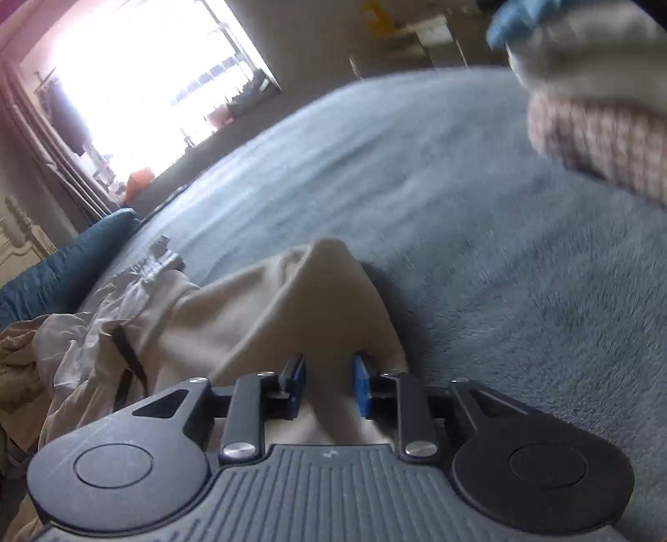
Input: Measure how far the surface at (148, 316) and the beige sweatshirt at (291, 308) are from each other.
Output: 0.193 m
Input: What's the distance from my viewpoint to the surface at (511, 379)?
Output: 0.111 m
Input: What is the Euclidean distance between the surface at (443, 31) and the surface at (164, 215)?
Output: 1.458 m
